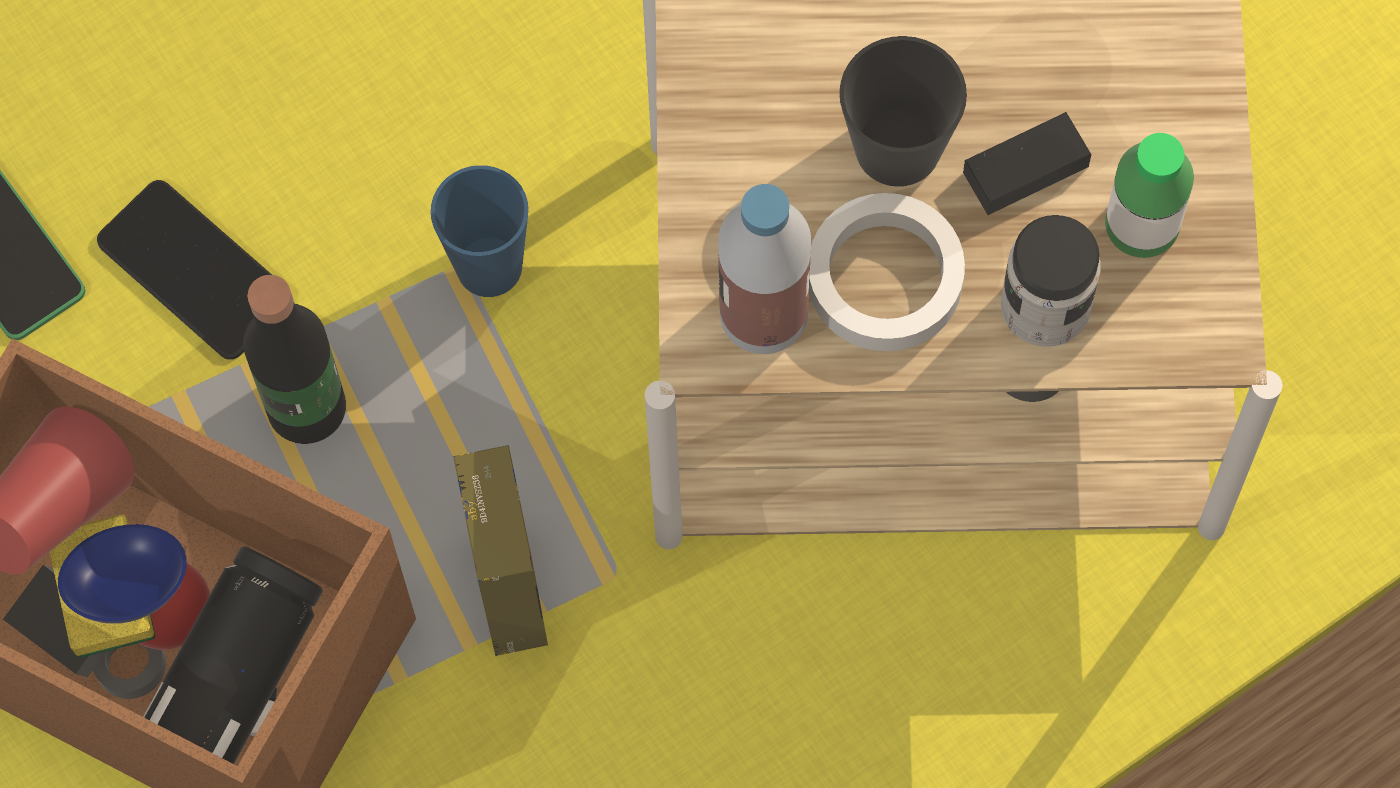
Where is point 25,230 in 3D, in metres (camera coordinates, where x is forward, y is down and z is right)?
(2.827, -0.125, -0.515)

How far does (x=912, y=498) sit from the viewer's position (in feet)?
9.02

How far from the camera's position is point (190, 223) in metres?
2.83

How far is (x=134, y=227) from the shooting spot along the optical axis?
2.83 metres

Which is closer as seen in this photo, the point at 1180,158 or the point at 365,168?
the point at 1180,158

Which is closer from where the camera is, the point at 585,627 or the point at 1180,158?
the point at 1180,158

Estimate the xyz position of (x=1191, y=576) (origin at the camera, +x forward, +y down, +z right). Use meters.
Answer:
(2.733, 0.135, 0.363)

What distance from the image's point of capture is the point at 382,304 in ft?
9.23

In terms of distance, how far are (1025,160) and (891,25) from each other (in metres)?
0.14

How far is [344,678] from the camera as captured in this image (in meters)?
2.60

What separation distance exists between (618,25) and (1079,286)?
0.64m

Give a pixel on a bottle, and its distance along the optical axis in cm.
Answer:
[292, 364], 263.3 cm

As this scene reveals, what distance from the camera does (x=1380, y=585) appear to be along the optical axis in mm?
2729

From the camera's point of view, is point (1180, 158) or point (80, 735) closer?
point (1180, 158)

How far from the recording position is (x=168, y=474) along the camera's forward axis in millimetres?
2668

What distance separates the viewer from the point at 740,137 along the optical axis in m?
2.52

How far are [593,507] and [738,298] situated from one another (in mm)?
415

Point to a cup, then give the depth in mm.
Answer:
(482, 227), 2810 mm

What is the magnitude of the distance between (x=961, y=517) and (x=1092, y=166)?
0.35 m
